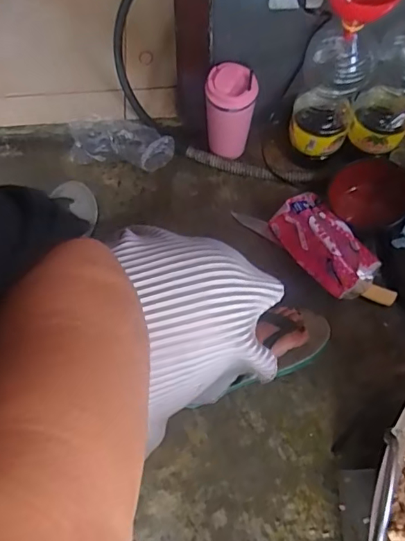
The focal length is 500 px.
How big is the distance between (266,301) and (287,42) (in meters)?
0.548

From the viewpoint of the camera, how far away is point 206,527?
0.727m

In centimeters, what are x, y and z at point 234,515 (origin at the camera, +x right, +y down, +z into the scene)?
(4.8, 36.8, 73.0)

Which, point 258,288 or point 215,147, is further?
point 215,147

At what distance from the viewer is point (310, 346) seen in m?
0.774

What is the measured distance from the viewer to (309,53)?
31.67 inches

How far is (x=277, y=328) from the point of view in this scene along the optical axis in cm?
76.8

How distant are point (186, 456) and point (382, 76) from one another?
2.275 ft

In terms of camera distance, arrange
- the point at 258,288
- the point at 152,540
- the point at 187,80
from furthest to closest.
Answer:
the point at 187,80
the point at 152,540
the point at 258,288

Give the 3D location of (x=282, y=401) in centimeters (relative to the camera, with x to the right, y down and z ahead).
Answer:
(12.9, 21.4, 79.9)

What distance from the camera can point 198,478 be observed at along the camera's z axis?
0.750 meters

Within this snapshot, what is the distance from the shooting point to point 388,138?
2.898 feet

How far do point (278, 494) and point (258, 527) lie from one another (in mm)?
56

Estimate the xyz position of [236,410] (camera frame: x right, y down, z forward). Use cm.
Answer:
(5.4, 22.5, 78.6)

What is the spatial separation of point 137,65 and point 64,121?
0.592ft

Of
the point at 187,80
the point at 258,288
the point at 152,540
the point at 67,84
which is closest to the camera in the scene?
the point at 258,288

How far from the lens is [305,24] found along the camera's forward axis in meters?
0.750

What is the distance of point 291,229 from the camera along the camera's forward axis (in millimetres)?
867

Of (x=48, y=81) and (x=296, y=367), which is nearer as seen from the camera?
(x=296, y=367)

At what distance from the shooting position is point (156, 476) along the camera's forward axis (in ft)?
2.459

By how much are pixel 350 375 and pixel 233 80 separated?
51.8 cm

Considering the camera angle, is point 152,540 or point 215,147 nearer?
point 152,540

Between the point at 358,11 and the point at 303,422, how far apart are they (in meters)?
0.593
